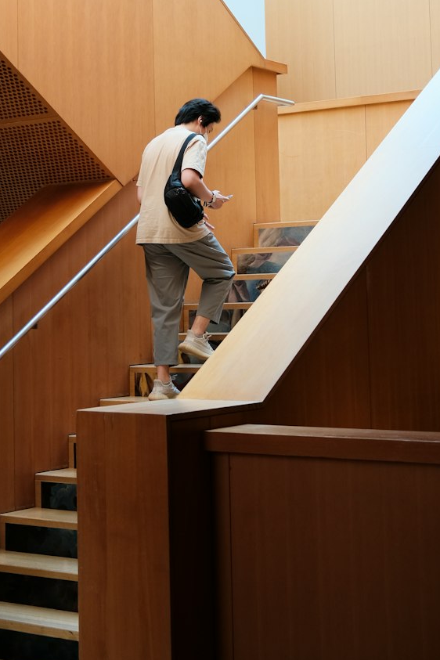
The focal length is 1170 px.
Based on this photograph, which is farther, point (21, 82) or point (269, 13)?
point (269, 13)

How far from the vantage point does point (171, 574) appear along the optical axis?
352cm

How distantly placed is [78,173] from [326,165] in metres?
3.62

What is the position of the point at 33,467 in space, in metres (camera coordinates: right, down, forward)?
(-0.96, 0.70, 6.01)

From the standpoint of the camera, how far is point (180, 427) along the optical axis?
3586 millimetres

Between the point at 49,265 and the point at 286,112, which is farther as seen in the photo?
the point at 286,112

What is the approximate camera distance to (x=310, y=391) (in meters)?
4.25

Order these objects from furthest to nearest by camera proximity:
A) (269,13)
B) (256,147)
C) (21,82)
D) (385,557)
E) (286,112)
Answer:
(269,13)
(286,112)
(256,147)
(21,82)
(385,557)

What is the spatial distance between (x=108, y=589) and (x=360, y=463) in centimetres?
90

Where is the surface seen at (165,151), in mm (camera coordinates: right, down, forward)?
(-271, -891, 5772)

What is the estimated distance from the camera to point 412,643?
3.31 m

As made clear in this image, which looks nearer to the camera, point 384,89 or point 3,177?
point 3,177

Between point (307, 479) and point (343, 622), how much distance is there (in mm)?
411

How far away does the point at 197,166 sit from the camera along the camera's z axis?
225 inches

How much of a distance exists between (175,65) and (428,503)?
14.1 feet

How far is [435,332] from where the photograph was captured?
520 centimetres

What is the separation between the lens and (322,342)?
430 centimetres

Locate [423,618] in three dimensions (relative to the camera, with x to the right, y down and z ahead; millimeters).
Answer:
(557, 788, 3289)

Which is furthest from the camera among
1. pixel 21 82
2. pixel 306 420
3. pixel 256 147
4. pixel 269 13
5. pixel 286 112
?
pixel 269 13

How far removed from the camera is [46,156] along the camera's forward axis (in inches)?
251

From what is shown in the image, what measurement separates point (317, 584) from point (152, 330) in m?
3.57

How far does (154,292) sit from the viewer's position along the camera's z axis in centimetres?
596

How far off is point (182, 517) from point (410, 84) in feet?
26.2
